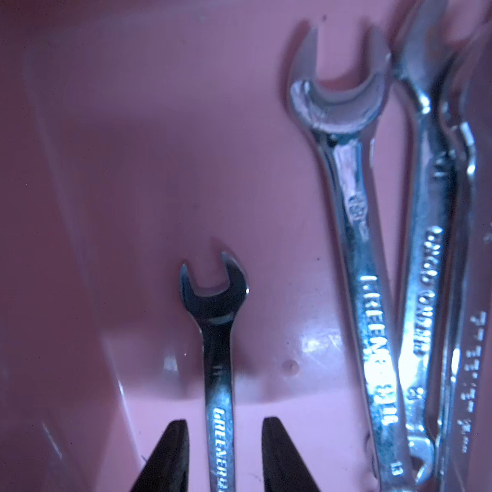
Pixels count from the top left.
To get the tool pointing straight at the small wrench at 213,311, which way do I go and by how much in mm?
The move is 5 millimeters left and 30 millimeters up.
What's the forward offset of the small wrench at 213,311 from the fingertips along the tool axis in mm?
14 millimeters in the pointing direction.
